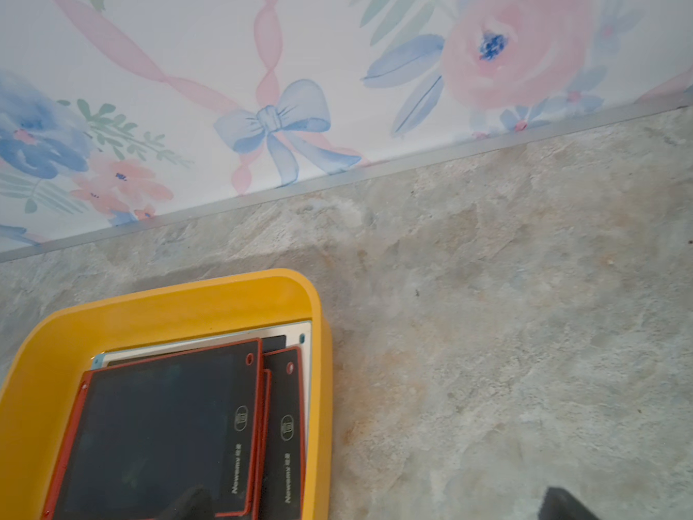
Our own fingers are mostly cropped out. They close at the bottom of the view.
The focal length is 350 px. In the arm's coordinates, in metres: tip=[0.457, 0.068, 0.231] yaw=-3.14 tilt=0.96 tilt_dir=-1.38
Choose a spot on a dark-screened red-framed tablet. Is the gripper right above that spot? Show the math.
Dark-screened red-framed tablet: at (148, 428)
Going straight down, the gripper lands at: (450, 502)
Gap right in the picture ≈ -0.287 m
Gap up in the picture ≈ 0.057 m
Picture right, in the arm's axes = (cos(yaw), sin(yaw)) = (cos(-3.14), sin(-3.14)) = (-1.000, -0.002)
Picture up, in the arm's axes = (-sin(yaw), cos(yaw)) = (0.002, -1.000)
Move = gap right · picture right + gap up · picture up = -0.287 · (-1.000, -0.002) + 0.057 · (0.002, -1.000) = (0.287, -0.056) m
Goal = tip + move = (0.457, 0.068) + (0.287, -0.056) = (0.744, 0.012) m
Distance to move = √(0.287² + (-0.056)²) = 0.292 m
Lined up (within 0.02 m)? 0.292 ≥ 0.02, so no
